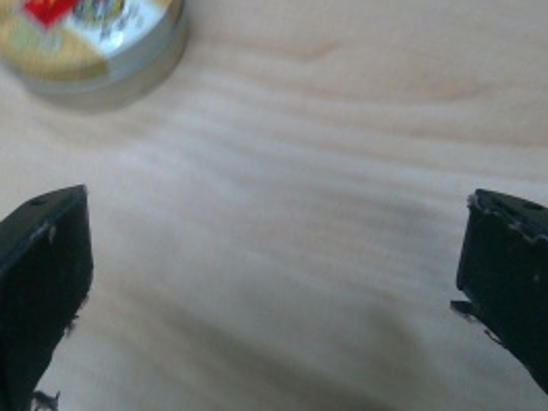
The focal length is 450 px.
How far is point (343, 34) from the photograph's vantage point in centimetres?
16.7

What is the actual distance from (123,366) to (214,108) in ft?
0.28

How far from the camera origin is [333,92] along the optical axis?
15.5 cm

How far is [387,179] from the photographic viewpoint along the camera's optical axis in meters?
0.14

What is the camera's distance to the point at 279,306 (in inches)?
4.86

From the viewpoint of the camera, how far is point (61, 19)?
5.48 inches

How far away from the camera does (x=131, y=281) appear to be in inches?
4.96

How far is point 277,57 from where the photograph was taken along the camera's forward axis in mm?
162

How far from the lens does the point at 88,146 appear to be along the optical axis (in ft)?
0.48

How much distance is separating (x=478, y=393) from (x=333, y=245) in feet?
0.16

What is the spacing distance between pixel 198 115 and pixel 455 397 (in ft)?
0.36

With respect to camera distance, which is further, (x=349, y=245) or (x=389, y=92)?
(x=389, y=92)

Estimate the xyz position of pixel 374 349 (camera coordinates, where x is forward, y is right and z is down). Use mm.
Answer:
(119, 25, 37)

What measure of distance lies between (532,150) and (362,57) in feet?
0.20

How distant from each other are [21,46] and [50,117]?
0.03m

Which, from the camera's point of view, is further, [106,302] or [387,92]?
[387,92]

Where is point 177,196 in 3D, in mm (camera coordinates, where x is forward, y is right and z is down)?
(138, -30, -3)

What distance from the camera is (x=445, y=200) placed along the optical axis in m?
0.14

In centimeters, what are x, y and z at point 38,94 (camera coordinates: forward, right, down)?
(14.5, -8.0, -3.8)

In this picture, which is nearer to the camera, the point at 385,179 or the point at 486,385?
the point at 486,385

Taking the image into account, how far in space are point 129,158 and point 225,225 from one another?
0.04m
